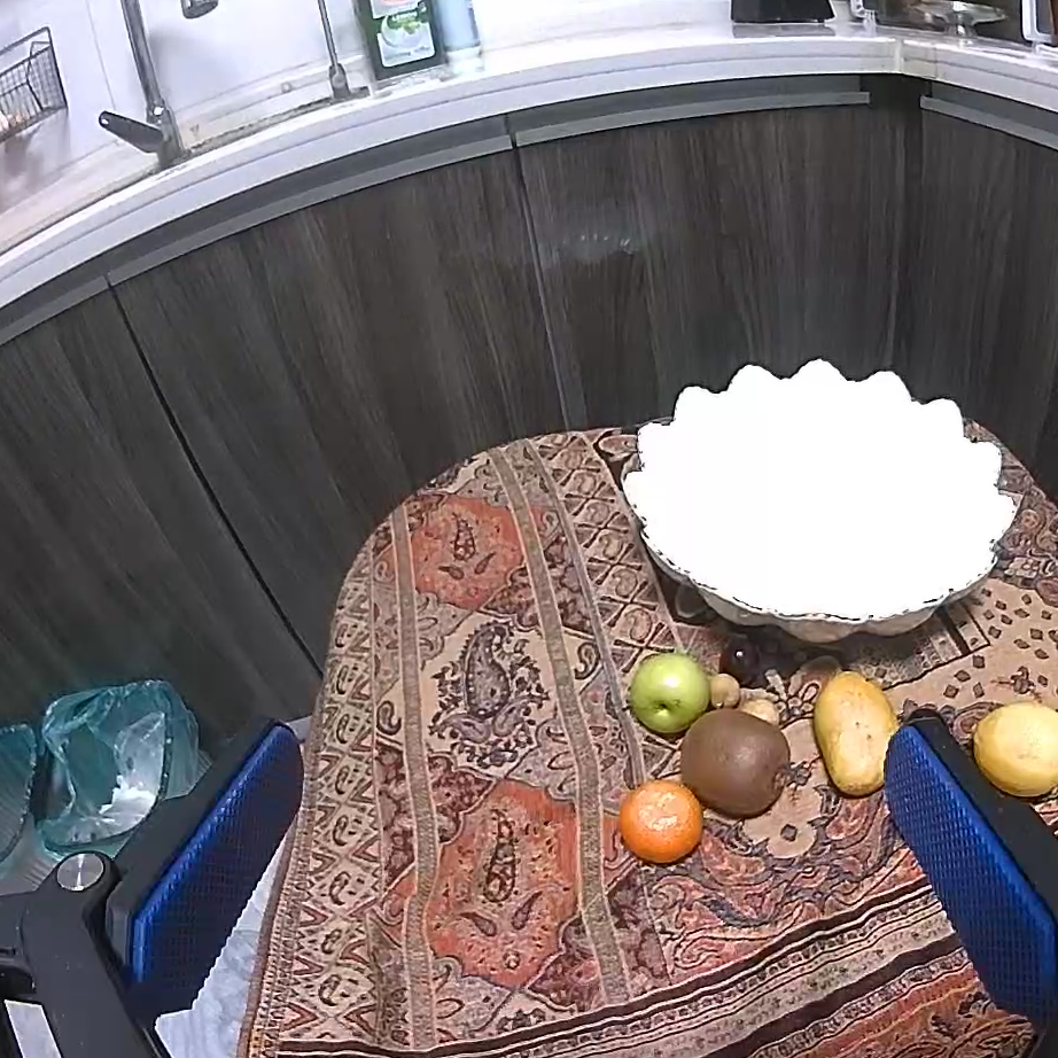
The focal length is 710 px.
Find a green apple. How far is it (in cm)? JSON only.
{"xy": [669, 692], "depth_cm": 40.2}
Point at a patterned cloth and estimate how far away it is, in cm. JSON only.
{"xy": [511, 845], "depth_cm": 37.2}
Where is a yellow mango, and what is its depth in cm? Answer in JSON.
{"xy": [853, 732], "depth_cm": 36.9}
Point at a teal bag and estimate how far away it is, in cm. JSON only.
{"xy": [63, 788], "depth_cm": 68.8}
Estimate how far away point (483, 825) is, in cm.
38.3
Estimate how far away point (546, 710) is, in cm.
44.3
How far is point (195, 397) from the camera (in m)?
0.610
